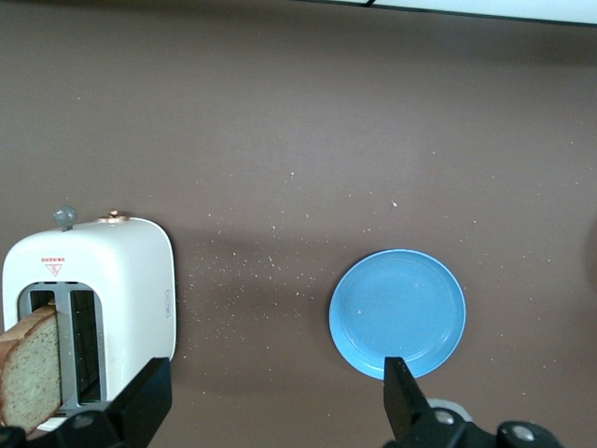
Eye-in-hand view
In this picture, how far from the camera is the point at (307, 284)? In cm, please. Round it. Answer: I'd estimate 54 centimetres.
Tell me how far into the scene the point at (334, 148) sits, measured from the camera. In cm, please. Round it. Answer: 52 centimetres or so.
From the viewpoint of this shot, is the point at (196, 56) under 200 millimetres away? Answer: no
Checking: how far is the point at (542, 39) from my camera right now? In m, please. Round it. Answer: Estimated at 0.50 metres.
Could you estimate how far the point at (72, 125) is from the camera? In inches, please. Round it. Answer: The depth is 20 inches.
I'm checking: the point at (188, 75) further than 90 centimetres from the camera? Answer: no
